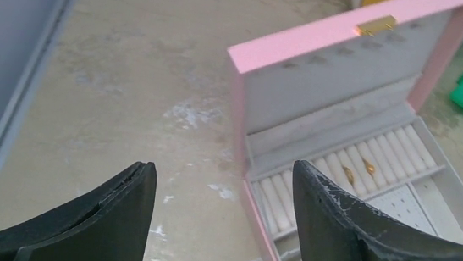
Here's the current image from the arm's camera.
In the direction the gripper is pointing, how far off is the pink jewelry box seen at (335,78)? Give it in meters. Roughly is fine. 0.17 meters
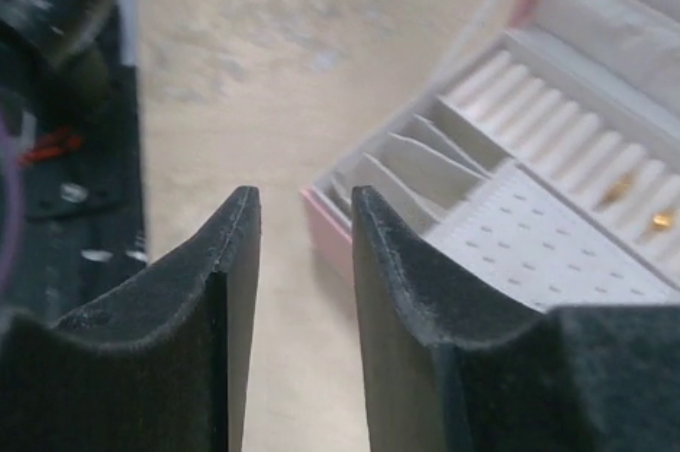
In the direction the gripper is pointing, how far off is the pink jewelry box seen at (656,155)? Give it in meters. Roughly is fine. 0.13 meters
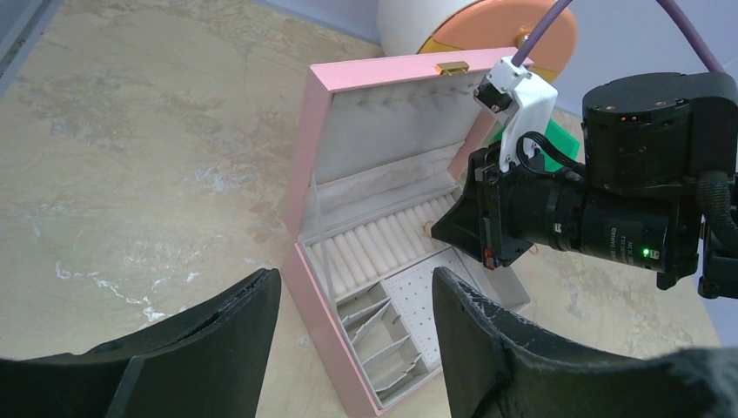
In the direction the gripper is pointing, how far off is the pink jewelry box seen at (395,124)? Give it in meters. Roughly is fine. 0.20 meters
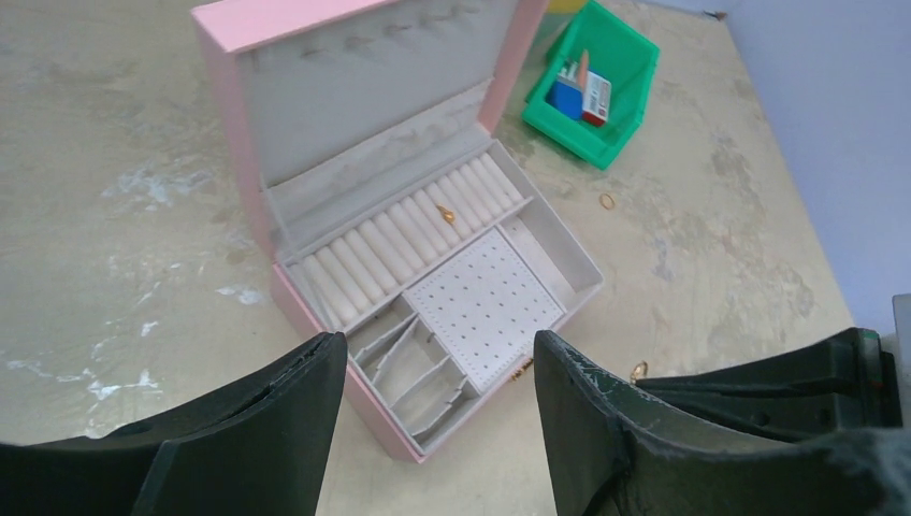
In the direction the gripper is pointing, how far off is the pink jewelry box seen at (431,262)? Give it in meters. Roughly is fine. 0.17 meters
